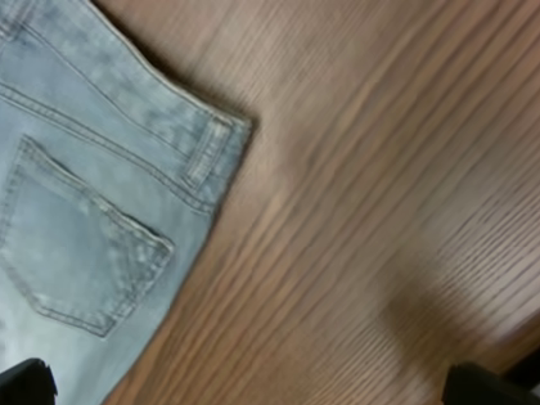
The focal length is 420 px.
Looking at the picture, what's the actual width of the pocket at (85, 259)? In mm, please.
132 mm
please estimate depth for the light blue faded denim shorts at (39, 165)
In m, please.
0.30 m
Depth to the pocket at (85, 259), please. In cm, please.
32 cm
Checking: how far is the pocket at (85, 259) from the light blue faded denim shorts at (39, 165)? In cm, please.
8 cm
